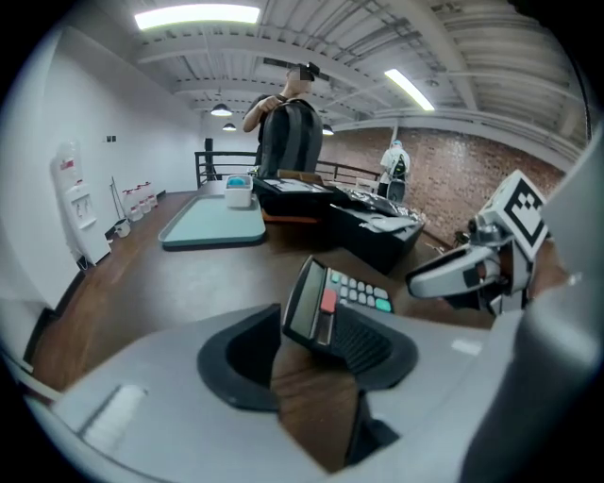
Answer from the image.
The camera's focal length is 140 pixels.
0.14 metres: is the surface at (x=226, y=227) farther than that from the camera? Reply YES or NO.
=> YES.
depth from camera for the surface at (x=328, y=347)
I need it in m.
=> About 0.122 metres from the camera.
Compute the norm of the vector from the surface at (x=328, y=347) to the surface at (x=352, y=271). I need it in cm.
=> Looks like 17.3 centimetres.
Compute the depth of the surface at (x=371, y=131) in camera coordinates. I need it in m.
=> Maybe 3.491 metres.
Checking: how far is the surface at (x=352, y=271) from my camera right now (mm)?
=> Somewhere near 272 millimetres.
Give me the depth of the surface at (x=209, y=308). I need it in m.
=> Looks like 0.161 metres.
